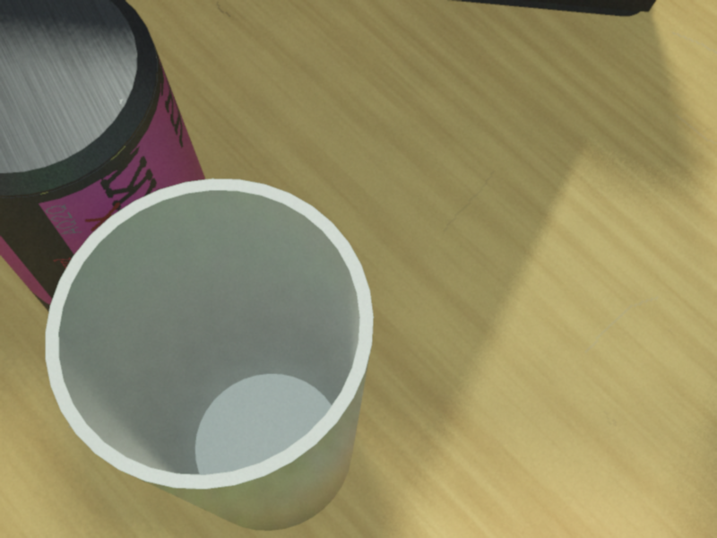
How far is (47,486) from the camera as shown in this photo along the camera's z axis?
14.20 inches

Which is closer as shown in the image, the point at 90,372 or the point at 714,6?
the point at 90,372

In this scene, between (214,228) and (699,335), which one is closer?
(214,228)

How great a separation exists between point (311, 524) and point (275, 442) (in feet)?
0.092

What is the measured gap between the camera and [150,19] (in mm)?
432

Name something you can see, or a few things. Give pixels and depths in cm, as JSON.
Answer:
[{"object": "cup", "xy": [217, 349], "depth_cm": 34.3}]

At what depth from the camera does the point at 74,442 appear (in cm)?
36.6

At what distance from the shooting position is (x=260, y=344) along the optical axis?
34.8cm

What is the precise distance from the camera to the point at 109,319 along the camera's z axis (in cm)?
28.7

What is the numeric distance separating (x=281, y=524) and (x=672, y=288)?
0.152 meters

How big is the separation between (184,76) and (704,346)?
0.211 meters

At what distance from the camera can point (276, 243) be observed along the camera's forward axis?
11.41 inches

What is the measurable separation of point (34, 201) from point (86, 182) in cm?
1.3

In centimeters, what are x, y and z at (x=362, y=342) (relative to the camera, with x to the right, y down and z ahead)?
(0.1, 1.7, 25.5)

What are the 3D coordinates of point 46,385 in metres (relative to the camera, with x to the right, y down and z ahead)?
(-0.105, 0.039, 0.374)

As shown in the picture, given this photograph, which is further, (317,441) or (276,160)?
(276,160)

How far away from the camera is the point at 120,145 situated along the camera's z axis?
0.272 metres

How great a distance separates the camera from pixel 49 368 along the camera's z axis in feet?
0.841
